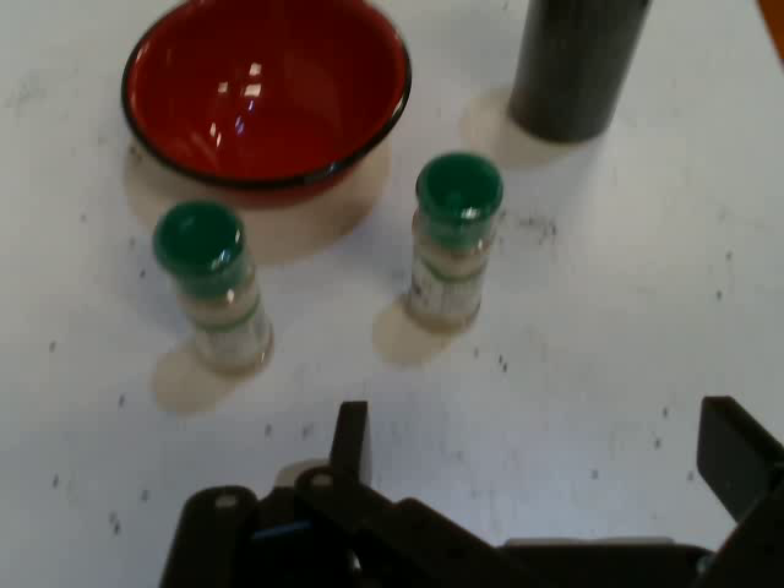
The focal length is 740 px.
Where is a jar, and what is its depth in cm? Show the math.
Location: (200, 235)
Endpoints: (178, 297), (254, 274)
Span in pixels = √((254 - 178)² + (297 - 274)²) = 79 px
Physical span ≈ 3.3 cm
Depth = focal length × physical span / span in pixels = 740 × 3.3 / 79 = 30.9 cm
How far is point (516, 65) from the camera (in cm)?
49.2
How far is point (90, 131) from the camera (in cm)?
46.4
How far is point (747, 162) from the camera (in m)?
0.446
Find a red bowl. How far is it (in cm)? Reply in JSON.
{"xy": [267, 94], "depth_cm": 46.2}
